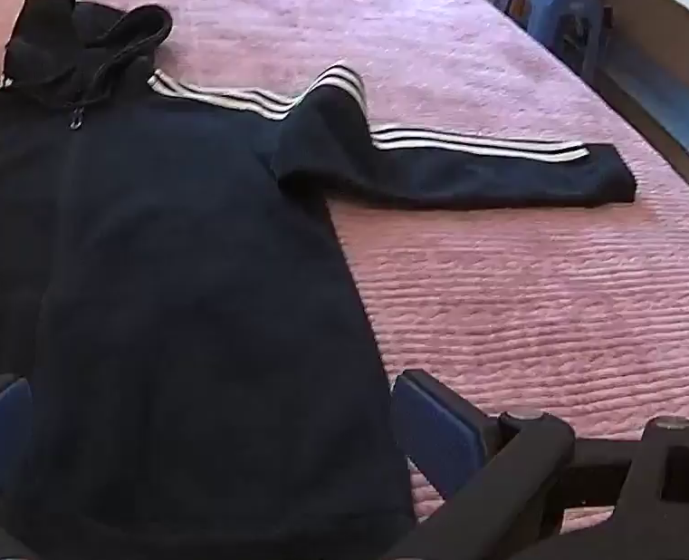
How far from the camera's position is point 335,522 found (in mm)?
392

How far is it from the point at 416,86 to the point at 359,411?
63.4 cm

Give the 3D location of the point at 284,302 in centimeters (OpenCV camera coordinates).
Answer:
(-4.8, 1.8, 53.9)

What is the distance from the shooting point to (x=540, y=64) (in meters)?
1.153

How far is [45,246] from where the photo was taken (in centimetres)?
54.0

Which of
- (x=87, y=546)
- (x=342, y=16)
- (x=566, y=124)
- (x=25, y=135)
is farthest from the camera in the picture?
(x=342, y=16)

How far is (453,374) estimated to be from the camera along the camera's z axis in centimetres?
52.5

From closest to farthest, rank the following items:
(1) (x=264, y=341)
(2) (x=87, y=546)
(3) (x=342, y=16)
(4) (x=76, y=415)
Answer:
(2) (x=87, y=546)
(4) (x=76, y=415)
(1) (x=264, y=341)
(3) (x=342, y=16)

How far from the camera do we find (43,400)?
1.378ft

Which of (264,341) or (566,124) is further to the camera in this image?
(566,124)

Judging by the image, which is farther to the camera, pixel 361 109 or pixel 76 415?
pixel 361 109

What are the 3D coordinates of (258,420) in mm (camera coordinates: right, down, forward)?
(-56, 95, 448)

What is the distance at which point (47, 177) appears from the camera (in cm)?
61.9

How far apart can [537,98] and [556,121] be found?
0.281 feet

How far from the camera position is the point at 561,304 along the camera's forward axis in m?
0.609

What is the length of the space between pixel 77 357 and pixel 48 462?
0.306ft

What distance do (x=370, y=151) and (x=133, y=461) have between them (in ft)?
1.445

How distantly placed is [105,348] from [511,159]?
53.0cm

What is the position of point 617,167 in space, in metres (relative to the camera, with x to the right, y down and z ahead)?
(0.346, -0.131, 0.786)

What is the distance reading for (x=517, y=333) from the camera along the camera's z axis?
22.48 inches

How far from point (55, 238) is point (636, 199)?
0.671 meters

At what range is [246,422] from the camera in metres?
0.445

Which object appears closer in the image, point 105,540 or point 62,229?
point 105,540
